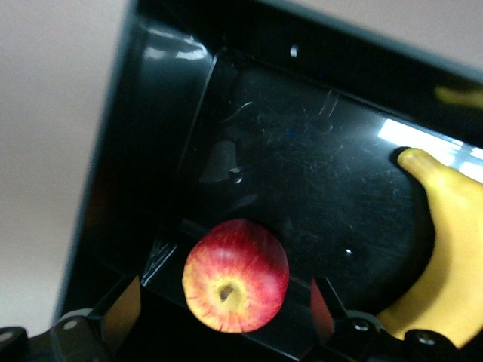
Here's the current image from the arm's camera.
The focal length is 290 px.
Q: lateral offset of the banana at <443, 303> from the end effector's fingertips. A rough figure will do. right: 14 cm
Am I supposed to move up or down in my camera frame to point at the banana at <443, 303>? down
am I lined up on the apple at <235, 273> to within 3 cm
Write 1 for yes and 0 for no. 1
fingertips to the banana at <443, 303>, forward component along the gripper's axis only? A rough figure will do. ~2 cm
